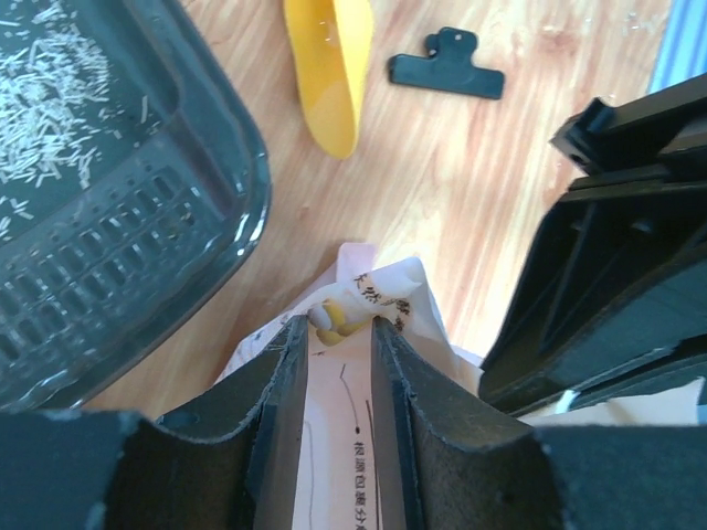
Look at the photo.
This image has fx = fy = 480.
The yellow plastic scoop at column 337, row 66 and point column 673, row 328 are 23.6 centimeters apart.
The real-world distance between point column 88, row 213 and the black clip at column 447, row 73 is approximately 27.6 centimeters.
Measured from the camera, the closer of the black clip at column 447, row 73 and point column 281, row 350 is point column 281, row 350.
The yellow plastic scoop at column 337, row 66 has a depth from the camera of 28.6 centimeters.
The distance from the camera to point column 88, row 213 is 20.7 centimeters.
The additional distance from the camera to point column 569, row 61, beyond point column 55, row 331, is 23.5 centimeters.
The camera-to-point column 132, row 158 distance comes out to 21.9 centimeters.
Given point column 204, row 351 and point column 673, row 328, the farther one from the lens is point column 204, row 351.
